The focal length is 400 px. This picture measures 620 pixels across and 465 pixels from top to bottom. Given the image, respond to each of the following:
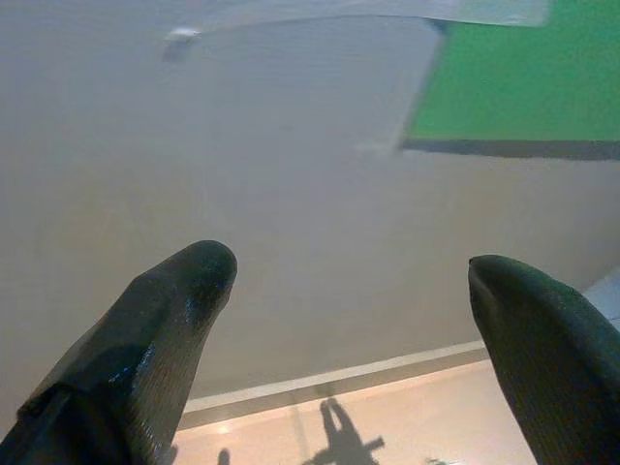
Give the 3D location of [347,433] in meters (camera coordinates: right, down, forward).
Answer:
(0.069, 0.415, 0.827)

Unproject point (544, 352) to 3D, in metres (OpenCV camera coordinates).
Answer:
(0.041, 0.021, 0.071)

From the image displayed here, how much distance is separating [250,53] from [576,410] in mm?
275

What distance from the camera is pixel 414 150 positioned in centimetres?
37.2

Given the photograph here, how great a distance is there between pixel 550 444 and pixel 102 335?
0.078 m

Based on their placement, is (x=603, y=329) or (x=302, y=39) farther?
(x=302, y=39)

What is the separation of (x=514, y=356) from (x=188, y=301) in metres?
0.067

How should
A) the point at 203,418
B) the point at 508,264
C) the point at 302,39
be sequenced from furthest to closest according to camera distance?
the point at 203,418
the point at 302,39
the point at 508,264

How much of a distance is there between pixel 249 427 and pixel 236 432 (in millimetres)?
26

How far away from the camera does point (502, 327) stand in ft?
0.281

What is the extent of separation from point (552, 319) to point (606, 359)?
1.1cm

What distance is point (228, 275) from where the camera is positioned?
98mm

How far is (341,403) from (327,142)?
0.682 m

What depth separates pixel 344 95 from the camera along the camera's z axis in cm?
31.3

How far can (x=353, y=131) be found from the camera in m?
0.340

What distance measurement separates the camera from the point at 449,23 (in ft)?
0.916

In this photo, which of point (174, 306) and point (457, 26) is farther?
point (457, 26)

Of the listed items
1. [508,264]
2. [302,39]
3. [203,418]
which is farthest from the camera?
[203,418]

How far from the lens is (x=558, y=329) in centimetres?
6.9

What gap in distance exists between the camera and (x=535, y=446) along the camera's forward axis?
7.6cm

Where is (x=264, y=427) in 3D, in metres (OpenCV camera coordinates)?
(-0.100, 0.387, 0.795)

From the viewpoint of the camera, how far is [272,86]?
11.64 inches
